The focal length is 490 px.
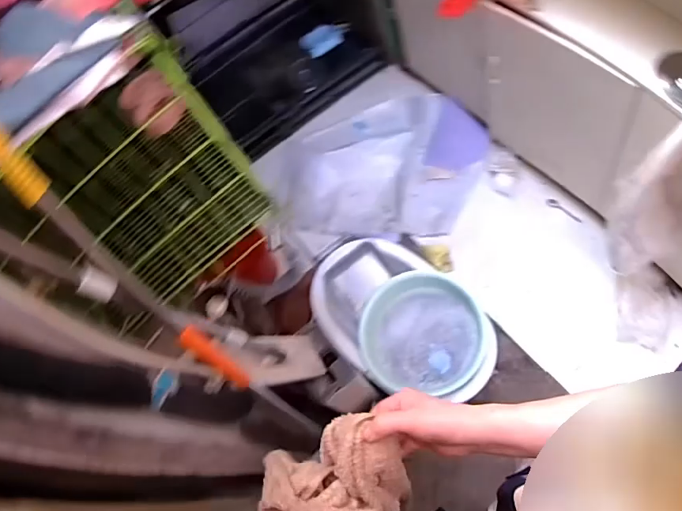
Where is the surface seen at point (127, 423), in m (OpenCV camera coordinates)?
(-0.316, 0.248, 0.637)

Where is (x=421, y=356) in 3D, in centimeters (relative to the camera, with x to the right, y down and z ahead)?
(22.4, 28.6, 133.9)

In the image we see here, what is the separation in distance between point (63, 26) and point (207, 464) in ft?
2.624

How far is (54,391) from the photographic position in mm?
501

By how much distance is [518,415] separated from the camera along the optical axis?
1.376 ft

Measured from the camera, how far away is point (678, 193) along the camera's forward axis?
0.864m

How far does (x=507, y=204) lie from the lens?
1.573 m

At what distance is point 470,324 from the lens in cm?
132.2

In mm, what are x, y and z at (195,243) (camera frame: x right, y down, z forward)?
(-287, -21, 934)

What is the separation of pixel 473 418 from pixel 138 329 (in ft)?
2.205

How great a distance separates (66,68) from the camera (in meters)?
0.566

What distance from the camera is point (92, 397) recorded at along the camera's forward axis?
56.5cm

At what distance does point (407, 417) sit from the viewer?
0.452 m

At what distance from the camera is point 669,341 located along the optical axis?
1.241 m

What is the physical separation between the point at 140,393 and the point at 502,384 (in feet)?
3.287
